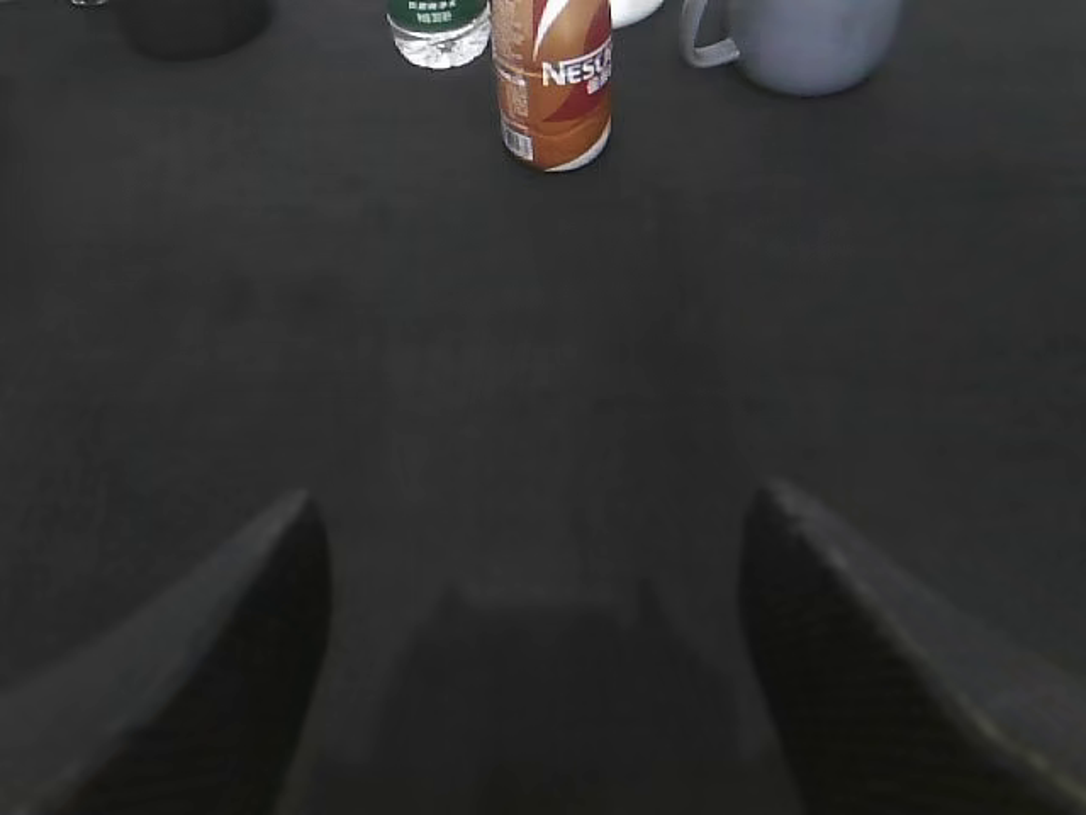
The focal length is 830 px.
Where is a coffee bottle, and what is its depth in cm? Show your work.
Pixel: (552, 82)
Endpoints: (496, 86), (608, 86)
Span in the image = 608 - 496 = 112 px
True span ≈ 5.1 cm
Distance = focal length × true span / span in the image = 830 × 5.1 / 112 = 37.8 cm
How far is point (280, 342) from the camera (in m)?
0.343
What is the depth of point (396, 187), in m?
0.396
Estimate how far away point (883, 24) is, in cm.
40.4
